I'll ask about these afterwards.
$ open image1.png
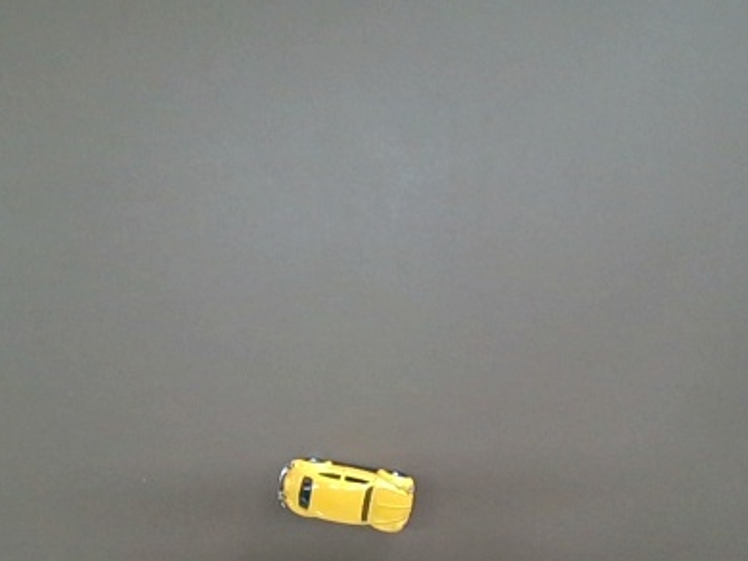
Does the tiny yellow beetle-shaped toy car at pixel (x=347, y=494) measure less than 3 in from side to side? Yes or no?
yes
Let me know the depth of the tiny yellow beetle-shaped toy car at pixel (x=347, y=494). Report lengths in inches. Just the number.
23.2
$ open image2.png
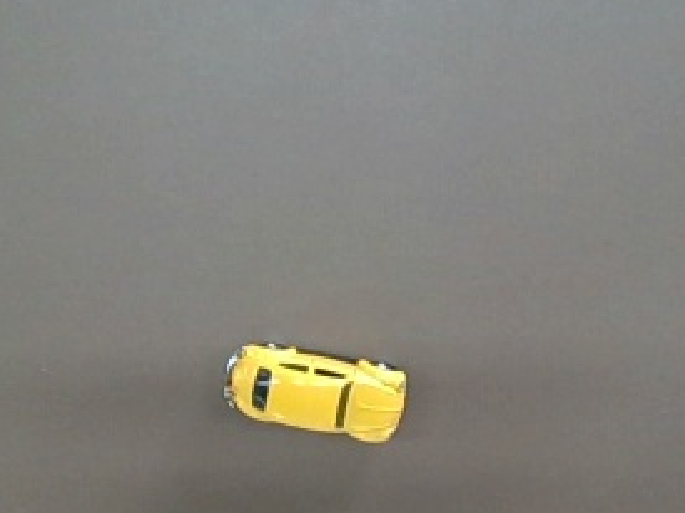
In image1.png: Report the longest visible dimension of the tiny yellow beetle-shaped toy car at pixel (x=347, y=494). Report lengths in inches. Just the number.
4.3
